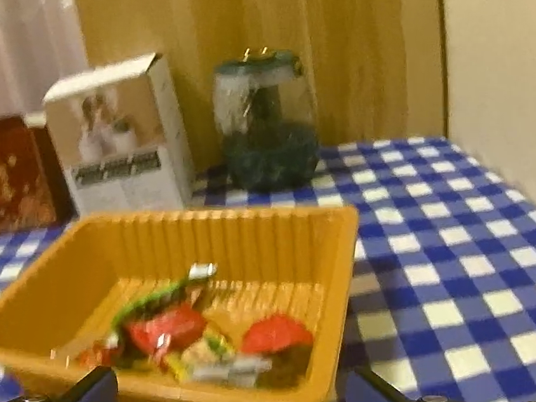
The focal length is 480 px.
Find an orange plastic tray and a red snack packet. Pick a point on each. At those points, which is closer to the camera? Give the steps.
Orange plastic tray: at (280, 259), depth ~ 41.0 cm
Red snack packet: at (272, 333), depth ~ 31.1 cm
Depths: 31.1 < 41.0
Answer: red snack packet
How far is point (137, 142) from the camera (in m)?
0.522
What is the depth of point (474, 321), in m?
0.332
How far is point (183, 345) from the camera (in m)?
0.340
